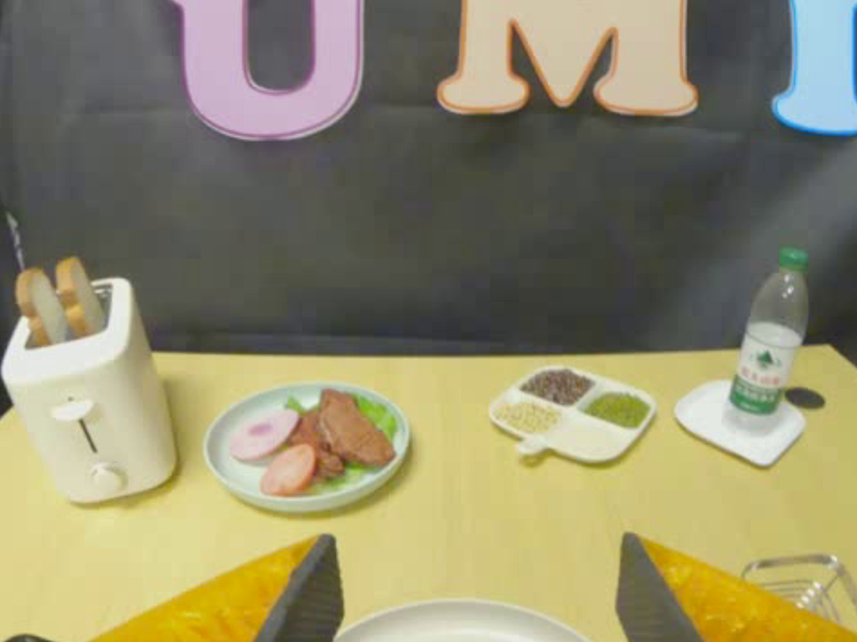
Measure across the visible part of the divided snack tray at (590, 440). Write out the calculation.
True size ≈ 16.4 cm
Edges: (505, 390), (641, 435)
Apparent size = √((641 − 505)² + (435 − 390)²) = 143 px
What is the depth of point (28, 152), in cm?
68.2
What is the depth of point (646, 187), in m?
0.789
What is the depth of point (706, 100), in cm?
74.4
